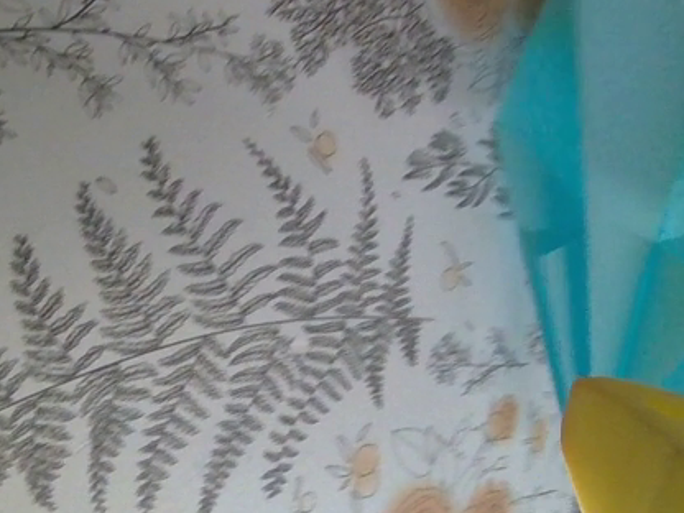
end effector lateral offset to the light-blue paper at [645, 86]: right: 12.6 cm
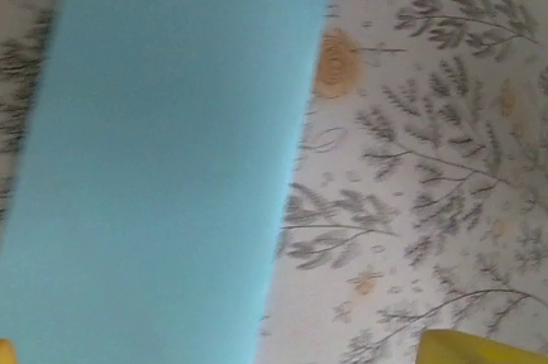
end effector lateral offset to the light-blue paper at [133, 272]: left: 2.8 cm
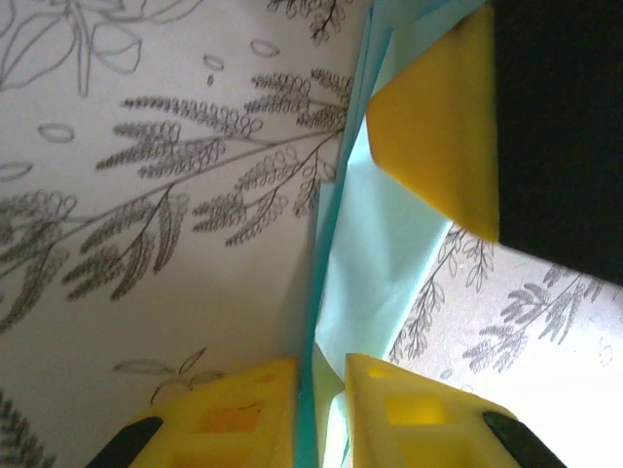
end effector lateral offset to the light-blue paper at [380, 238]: right: 1.6 cm
